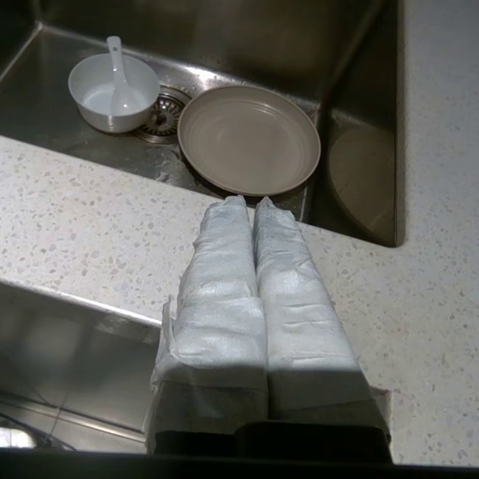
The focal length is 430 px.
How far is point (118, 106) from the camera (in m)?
0.592
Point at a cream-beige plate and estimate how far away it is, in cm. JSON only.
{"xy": [247, 134], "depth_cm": 62.4}
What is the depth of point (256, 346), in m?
0.081
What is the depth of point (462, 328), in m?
0.279
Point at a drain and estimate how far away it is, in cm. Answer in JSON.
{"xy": [159, 130], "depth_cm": 61.1}
